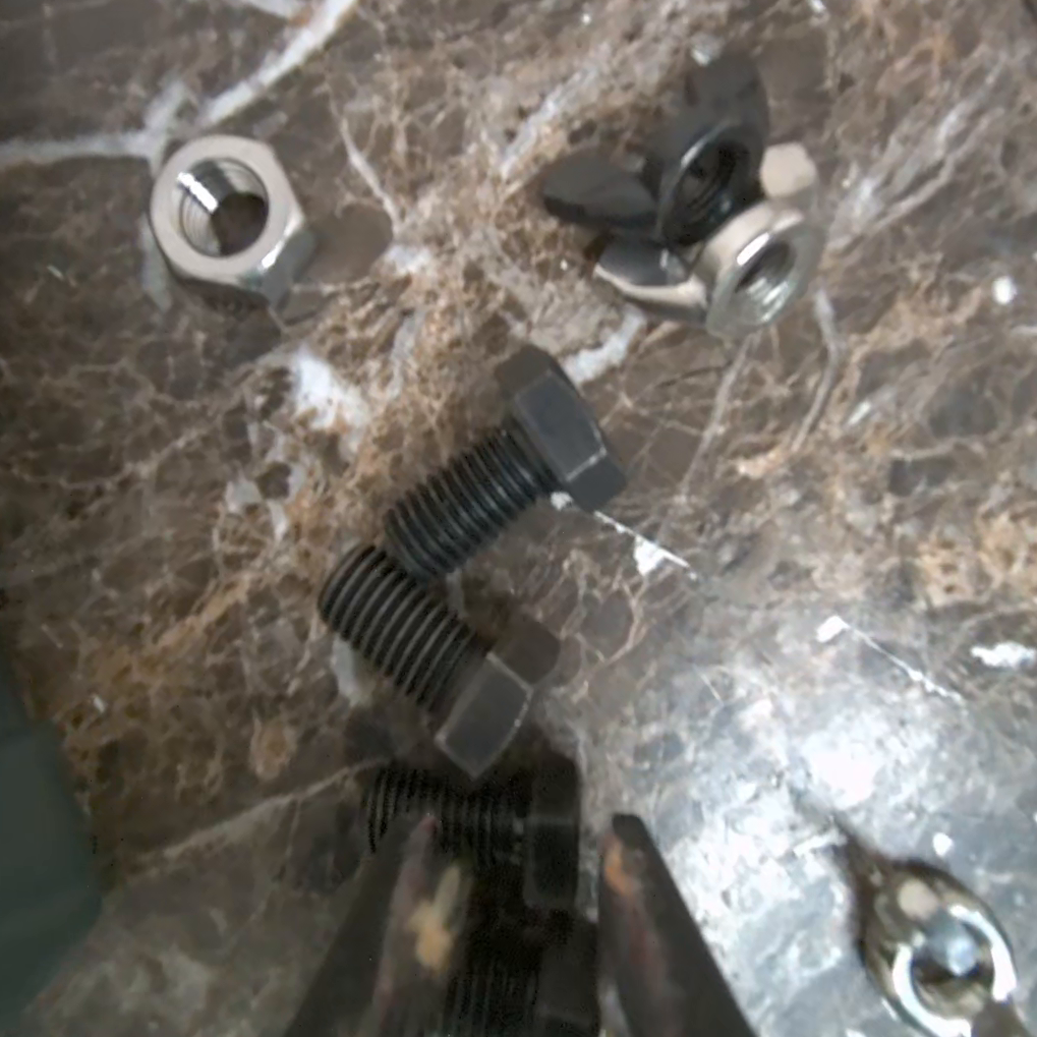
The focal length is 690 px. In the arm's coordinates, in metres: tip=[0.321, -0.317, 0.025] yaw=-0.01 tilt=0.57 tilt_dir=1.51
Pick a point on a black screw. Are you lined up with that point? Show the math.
Black screw: at (513, 825)
Spot straight below the gripper: (516, 848)
Offset right in the picture ≈ 0.000 m
Offset up in the picture ≈ 0.003 m
Picture right, in the arm's axes = (cos(yaw), sin(yaw)) = (cos(-0.01), sin(-0.01)) = (1.000, -0.010)
Picture up, in the arm's axes = (-sin(yaw), cos(yaw)) = (0.010, 1.000)
Move = offset right × picture right + offset up × picture up = 0.000 × (1.000, -0.010) + 0.003 × (0.010, 1.000) = (0.000, 0.003) m
Goal = tip + move = (0.321, -0.317) + (0.000, 0.003) = (0.321, -0.314) m
Distance to move = √(0.000² + 0.003²) = 0.003 m
Lined up (within 0.02 m)? 0.003 < 0.02, so yes
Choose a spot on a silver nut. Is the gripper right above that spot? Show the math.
Silver nut: at (228, 219)
Spot straight below the gripper: (516, 848)
Offset right in the picture ≈ -0.045 m
Offset up in the picture ≈ 0.088 m
Picture right, in the arm's axes = (cos(yaw), sin(yaw)) = (cos(-0.01), sin(-0.01)) = (1.000, -0.010)
Picture up, in the arm's axes = (-sin(yaw), cos(yaw)) = (0.010, 1.000)
Move = offset right × picture right + offset up × picture up = -0.045 × (1.000, -0.010) + 0.088 × (0.010, 1.000) = (-0.044, 0.088) m
Goal = tip + move = (0.321, -0.317) + (-0.044, 0.088) = (0.277, -0.229) m
Distance to move = √((-0.044)² + 0.088²) = 0.098 m
Lined up (within 0.02 m)? 0.098 ≥ 0.02, so no
